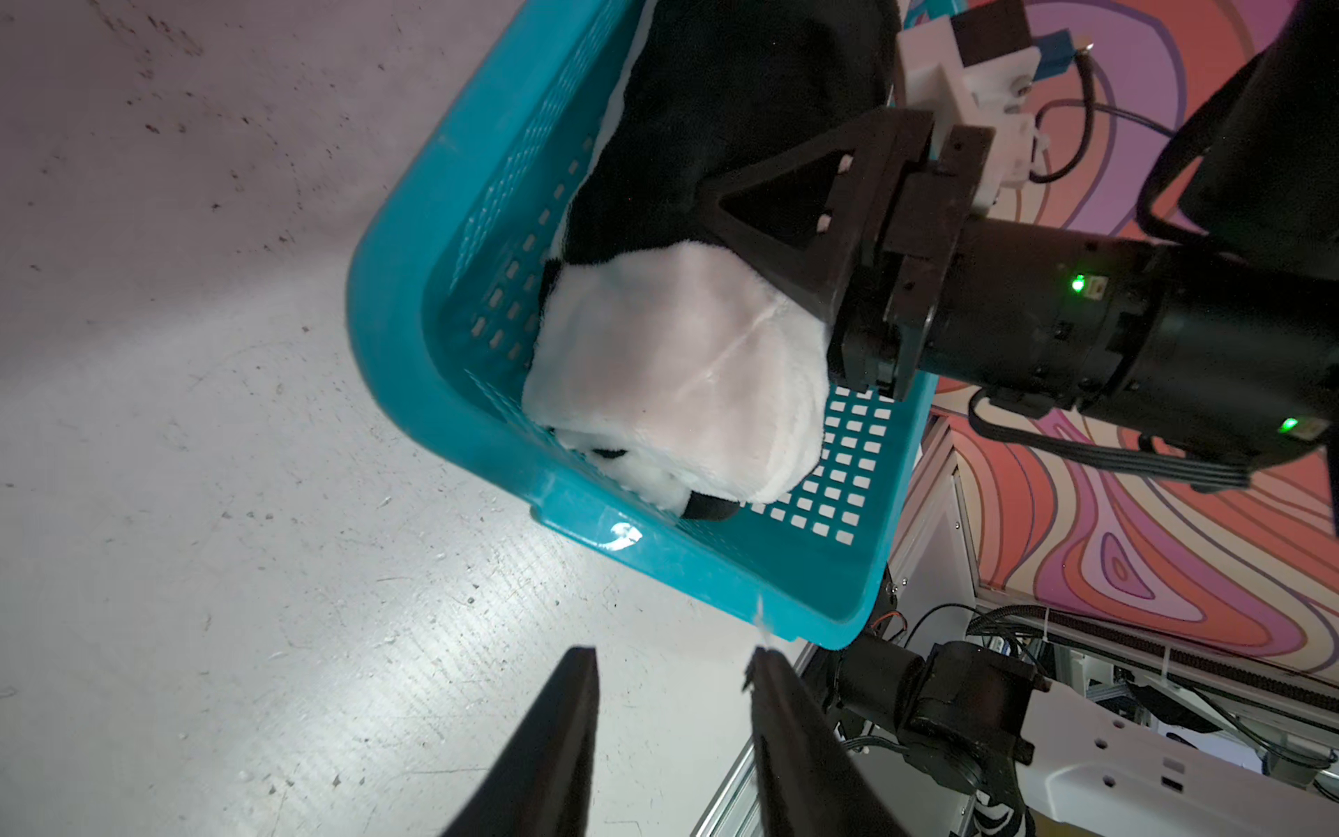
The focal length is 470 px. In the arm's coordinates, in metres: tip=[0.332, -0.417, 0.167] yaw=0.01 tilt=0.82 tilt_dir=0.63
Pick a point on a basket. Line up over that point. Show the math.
Basket: at (448, 259)
Spot straight below the gripper: (451, 527)
Gap right in the picture ≈ -0.026 m
Gap up in the picture ≈ 0.084 m
Picture right, in the arm's axes = (cos(yaw), sin(yaw)) = (cos(0.01), sin(0.01)) = (1.000, 0.010)
Picture up, in the arm's axes = (-sin(yaw), cos(yaw)) = (-0.010, 1.000)
Move = gap right × picture right + gap up × picture up = -0.026 × (1.000, 0.010) + 0.084 × (-0.010, 1.000) = (-0.027, 0.084) m
Target = tip + move = (0.332, -0.417) + (-0.027, 0.084) = (0.305, -0.333) m
Length of the move = √((-0.027)² + 0.084²) = 0.088 m
Lined up before the move (within 0.02 m)? 0.088 ≥ 0.02, so no
